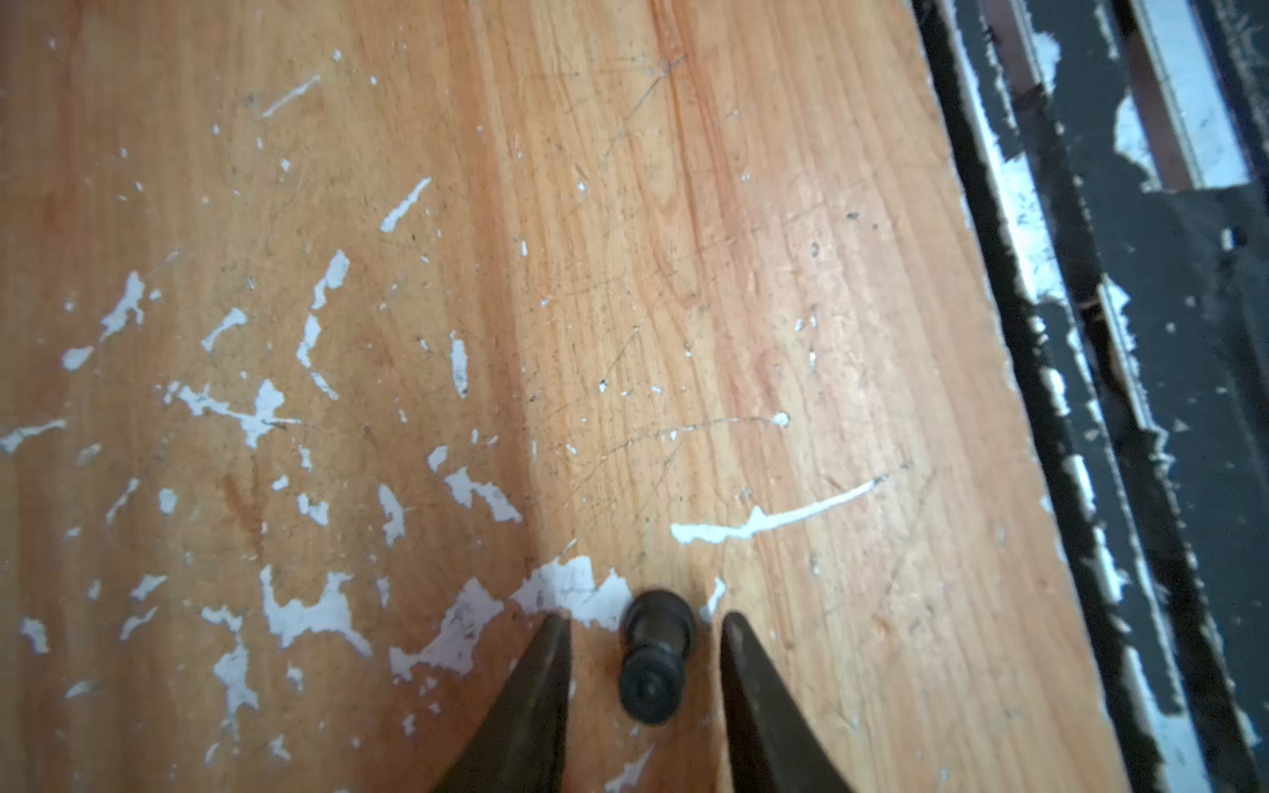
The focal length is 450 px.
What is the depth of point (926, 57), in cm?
12.4
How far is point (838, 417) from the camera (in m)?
0.111
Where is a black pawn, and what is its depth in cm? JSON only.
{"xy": [663, 665], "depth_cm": 8.2}
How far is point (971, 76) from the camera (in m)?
0.122
